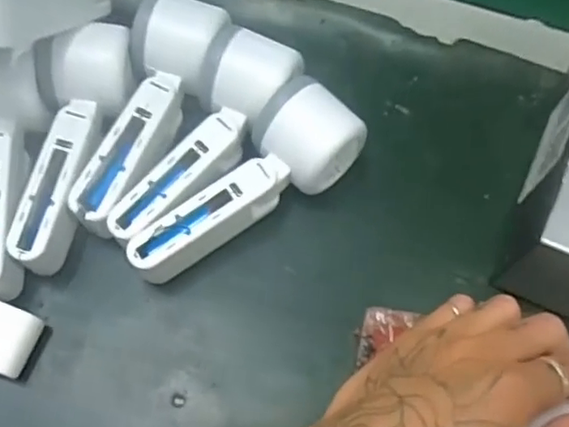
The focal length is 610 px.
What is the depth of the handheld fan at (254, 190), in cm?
38.5
